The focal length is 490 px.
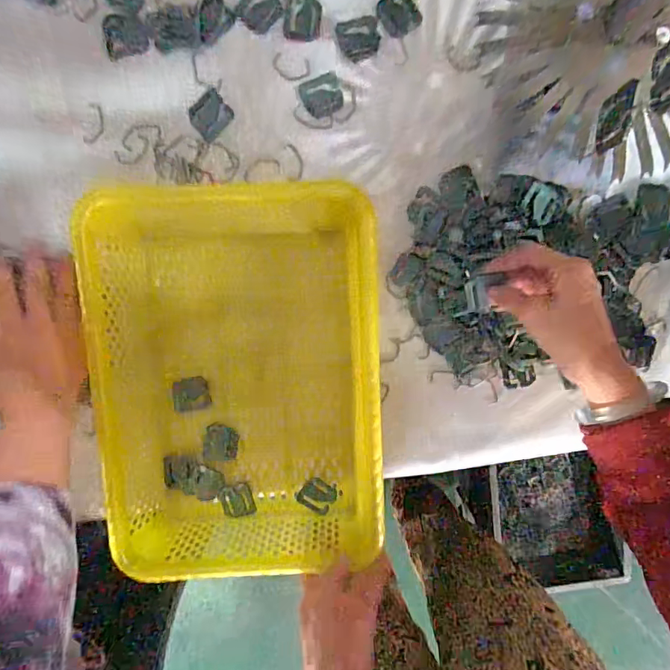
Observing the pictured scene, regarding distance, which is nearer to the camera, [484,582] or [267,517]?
[267,517]

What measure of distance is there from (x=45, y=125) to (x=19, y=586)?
1.400 feet

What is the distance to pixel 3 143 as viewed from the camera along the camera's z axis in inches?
20.46

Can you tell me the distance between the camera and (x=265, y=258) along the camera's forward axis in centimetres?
51.6

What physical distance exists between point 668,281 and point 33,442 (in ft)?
2.10

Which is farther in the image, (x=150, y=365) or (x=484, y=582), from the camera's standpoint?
(x=484, y=582)

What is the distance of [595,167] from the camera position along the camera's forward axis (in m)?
0.51

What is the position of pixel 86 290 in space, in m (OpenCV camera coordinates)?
(-0.212, -0.035, 0.440)

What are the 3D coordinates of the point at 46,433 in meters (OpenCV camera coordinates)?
(-0.253, 0.089, 0.436)

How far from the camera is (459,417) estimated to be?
52.8cm

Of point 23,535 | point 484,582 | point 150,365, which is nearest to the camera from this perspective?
point 23,535

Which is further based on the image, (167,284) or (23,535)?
(167,284)

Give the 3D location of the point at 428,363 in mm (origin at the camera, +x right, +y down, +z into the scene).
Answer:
(101, 33, 522)

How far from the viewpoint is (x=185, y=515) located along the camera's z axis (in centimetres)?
50.2

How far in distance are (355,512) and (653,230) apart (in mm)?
431

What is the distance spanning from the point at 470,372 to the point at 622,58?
31.1cm

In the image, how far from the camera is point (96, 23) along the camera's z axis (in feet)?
1.70

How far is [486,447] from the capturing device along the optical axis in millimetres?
527

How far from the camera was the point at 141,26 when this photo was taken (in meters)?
0.52

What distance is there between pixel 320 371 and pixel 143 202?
22.9cm

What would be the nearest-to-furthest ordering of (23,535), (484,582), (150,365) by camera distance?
(23,535) < (150,365) < (484,582)

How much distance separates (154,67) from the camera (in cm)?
51.9

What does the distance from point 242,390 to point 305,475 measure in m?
0.12
